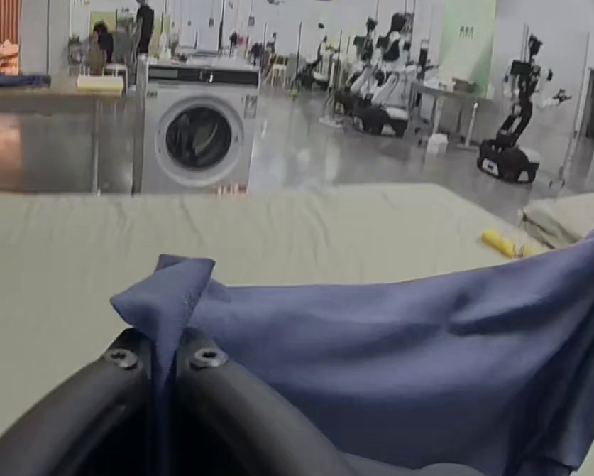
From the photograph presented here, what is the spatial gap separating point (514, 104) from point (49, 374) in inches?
196.14

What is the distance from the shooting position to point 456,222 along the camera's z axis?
1.216 m

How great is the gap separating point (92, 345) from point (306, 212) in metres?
0.688

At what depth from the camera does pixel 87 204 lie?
89.0 centimetres

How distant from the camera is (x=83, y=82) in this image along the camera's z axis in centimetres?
150.4

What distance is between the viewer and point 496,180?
4.197 meters

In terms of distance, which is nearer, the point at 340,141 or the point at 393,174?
the point at 393,174

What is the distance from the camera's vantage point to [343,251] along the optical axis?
933mm

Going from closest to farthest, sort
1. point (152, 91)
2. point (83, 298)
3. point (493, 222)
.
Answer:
point (83, 298), point (493, 222), point (152, 91)

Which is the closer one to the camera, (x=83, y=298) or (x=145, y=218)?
(x=83, y=298)

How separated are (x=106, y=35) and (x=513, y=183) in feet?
19.810

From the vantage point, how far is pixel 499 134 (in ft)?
13.699

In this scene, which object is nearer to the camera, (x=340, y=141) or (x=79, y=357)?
(x=79, y=357)

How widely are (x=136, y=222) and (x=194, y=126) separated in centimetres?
127.8

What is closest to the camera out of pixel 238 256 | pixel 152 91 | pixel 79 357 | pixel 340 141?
pixel 79 357

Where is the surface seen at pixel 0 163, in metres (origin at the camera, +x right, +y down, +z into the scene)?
(-2.182, -0.500, 2.376)

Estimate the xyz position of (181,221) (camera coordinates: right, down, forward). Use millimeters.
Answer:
(-269, -37, 916)

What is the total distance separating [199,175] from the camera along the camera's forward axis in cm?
205.6

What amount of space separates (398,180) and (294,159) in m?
0.986

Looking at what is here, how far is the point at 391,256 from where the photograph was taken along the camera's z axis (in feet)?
3.124

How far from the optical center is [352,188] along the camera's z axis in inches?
51.72

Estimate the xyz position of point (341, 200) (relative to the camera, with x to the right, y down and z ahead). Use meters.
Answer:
(0.134, -0.107, 1.211)

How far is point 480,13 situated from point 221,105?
4.729m
